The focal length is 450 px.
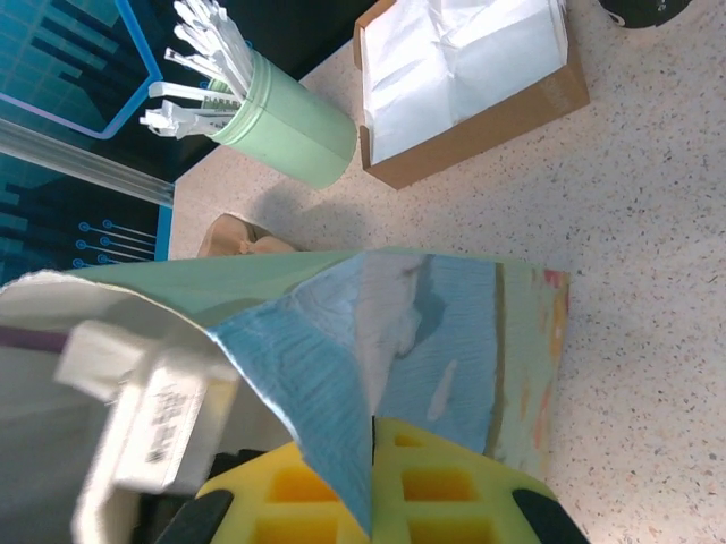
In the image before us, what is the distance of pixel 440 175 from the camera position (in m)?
0.46

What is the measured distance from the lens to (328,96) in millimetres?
620

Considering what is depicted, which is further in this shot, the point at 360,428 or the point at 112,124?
the point at 112,124

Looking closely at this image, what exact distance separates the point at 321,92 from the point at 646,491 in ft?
1.92

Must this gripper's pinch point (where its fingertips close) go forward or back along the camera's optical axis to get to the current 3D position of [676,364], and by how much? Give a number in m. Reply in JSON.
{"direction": "forward", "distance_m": 0.199}

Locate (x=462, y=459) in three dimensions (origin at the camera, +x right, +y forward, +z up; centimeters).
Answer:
(1.6, 7.1, -2.9)

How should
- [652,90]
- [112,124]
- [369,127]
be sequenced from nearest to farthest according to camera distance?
[652,90], [369,127], [112,124]

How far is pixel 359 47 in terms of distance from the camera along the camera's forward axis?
515 millimetres

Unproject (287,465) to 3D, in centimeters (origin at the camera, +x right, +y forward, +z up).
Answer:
(-1.2, 7.0, -3.0)

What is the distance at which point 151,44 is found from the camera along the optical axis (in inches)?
24.82

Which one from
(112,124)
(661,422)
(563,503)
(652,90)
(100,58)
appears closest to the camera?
(661,422)

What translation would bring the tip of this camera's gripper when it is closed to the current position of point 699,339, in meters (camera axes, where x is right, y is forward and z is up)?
(0.217, 0.194, -0.006)

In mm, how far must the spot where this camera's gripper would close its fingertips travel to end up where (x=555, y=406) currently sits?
283

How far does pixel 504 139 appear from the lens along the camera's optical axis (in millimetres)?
412

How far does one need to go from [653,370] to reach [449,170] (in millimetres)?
255

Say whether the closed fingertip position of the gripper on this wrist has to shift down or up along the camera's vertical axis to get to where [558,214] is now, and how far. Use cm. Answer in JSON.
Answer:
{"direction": "up", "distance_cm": 8.6}

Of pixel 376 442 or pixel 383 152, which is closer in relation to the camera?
pixel 376 442

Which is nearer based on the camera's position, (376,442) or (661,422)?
(376,442)

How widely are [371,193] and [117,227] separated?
2.024 ft

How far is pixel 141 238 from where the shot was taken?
913mm

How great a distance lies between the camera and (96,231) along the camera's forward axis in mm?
847

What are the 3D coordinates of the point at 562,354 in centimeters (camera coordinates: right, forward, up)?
(15.0, 33.6, -5.9)

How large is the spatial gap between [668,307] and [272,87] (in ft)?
1.34

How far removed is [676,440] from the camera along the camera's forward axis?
28.3cm

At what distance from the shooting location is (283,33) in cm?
62.6

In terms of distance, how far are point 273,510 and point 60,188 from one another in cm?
96.0

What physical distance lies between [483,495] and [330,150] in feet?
1.68
